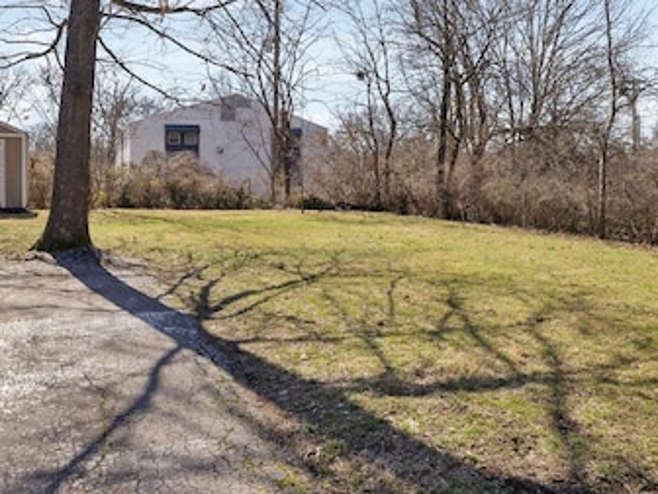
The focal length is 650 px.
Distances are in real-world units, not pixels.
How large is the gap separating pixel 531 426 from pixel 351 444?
2.90 feet

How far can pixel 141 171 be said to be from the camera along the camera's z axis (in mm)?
21053

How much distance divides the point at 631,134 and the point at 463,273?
920cm

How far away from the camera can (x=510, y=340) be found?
4802 millimetres

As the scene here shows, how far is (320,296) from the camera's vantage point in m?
6.38

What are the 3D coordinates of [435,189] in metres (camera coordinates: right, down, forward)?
(3.16, -1.73, 18.94)

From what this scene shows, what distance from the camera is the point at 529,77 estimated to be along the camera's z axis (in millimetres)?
21811

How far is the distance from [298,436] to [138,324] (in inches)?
99.1

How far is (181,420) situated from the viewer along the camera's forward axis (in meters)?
3.49

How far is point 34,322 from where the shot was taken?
5.36 meters

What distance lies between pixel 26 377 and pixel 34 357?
415mm

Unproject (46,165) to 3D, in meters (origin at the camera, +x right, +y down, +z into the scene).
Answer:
(-8.57, -2.51, 19.93)

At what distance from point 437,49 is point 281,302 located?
16152mm

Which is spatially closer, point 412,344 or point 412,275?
point 412,344

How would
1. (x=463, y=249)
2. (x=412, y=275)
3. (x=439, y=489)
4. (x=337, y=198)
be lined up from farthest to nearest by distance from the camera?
1. (x=337, y=198)
2. (x=463, y=249)
3. (x=412, y=275)
4. (x=439, y=489)

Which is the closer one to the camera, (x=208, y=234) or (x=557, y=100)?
(x=208, y=234)

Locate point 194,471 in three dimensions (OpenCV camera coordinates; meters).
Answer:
(-0.57, 0.95, 2.92)

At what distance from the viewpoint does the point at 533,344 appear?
4.67m

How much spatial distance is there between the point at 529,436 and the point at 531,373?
962 millimetres

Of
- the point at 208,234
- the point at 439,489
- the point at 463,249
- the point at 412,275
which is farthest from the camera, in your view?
the point at 208,234

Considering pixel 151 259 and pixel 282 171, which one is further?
pixel 282 171

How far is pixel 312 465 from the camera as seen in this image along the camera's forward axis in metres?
3.00

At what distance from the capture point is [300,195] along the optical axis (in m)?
21.7
